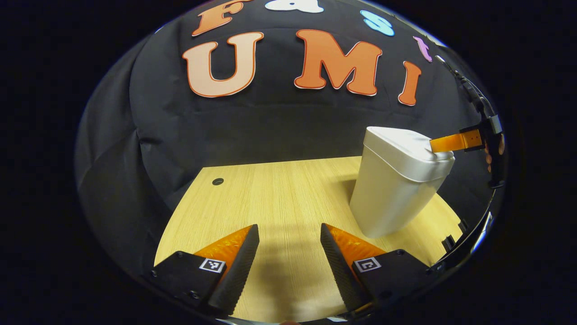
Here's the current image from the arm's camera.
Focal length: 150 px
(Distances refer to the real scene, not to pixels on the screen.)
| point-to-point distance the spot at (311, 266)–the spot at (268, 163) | 52.8 centimetres |
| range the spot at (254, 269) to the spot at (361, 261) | 33.6 centimetres |
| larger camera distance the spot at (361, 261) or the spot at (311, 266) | the spot at (311, 266) |
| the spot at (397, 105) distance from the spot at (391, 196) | 53.1 centimetres |
